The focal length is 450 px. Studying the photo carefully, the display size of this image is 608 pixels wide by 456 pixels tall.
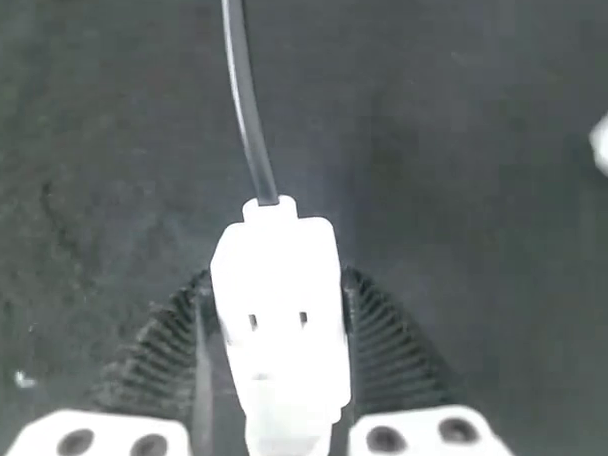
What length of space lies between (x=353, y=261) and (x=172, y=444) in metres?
0.115

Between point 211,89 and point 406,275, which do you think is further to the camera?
point 406,275

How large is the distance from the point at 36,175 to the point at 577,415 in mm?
245

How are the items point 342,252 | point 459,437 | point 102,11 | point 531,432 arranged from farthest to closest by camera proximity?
point 531,432 → point 342,252 → point 102,11 → point 459,437

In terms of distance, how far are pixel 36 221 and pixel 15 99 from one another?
4.3cm

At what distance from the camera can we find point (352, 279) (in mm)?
122

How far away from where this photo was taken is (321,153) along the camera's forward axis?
0.548 ft

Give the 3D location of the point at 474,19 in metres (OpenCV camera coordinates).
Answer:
(0.060, -0.073, 0.160)

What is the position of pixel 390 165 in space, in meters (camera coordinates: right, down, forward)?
(0.033, -0.024, 0.171)

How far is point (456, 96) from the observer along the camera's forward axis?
0.166 meters

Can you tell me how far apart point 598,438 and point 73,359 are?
23.3 cm

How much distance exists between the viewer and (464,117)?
16.8cm

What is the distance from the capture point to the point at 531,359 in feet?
0.647

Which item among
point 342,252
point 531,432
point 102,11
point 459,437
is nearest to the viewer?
point 459,437

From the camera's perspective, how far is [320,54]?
15.8cm

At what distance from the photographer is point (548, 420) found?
20.6 centimetres

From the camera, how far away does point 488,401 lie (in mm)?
202

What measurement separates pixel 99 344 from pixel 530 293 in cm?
17.5

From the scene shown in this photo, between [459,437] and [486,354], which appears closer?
[459,437]

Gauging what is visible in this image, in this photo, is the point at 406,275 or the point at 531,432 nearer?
the point at 406,275

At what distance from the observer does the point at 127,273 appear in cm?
17.3

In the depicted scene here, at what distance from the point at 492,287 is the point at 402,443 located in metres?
0.129

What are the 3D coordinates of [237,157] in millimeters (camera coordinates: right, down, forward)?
(-24, -26, 164)
